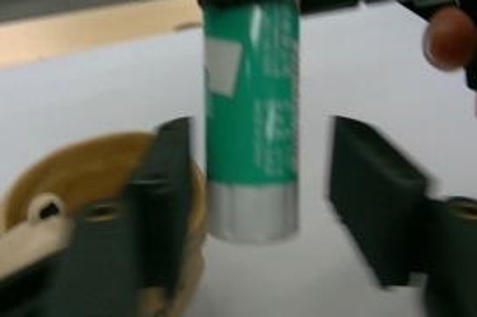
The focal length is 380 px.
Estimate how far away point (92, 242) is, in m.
0.06
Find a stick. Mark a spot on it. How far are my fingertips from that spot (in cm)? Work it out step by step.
Where the fingertips would meet: at (263, 146), depth ≈ 11.4 cm
Stick: at (251, 116), depth ≈ 9.1 cm
Ahead = object depth - fingertip depth = 9.1 - 11.4 = -2.3 cm
Right of the fingertips ≈ -0.5 cm
Down from the fingertips ≈ -0.9 cm
Straight-line distance = √(ahead² + right² + down²) = √((-2.3)² + (-0.5)² + (-0.9)²) = 2.5 cm
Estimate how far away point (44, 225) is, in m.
0.09
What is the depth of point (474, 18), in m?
0.10
